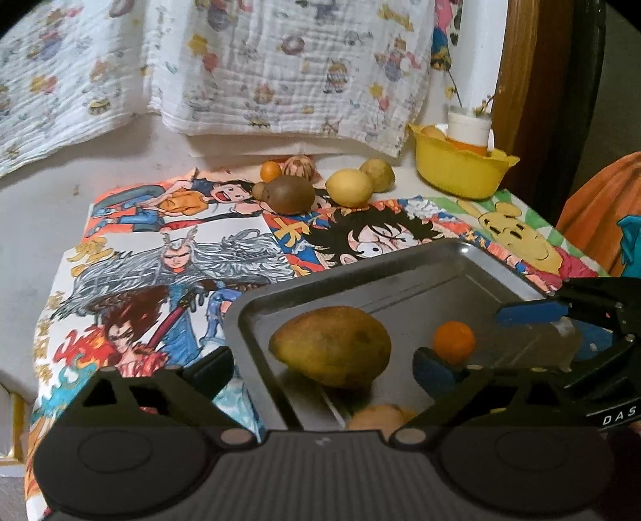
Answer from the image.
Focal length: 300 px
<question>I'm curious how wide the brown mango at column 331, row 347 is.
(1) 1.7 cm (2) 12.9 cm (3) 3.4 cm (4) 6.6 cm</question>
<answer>4</answer>
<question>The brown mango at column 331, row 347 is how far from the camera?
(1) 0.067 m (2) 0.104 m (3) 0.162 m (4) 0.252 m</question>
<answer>3</answer>
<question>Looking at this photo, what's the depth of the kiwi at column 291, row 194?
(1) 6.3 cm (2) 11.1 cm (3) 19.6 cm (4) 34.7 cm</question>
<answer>4</answer>
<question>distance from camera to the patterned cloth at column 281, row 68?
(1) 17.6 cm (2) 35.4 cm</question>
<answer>2</answer>
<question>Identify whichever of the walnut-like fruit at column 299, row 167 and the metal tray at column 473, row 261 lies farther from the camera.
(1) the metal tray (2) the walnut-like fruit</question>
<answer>2</answer>
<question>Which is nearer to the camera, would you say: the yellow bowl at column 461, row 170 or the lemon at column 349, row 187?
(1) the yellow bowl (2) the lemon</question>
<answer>2</answer>
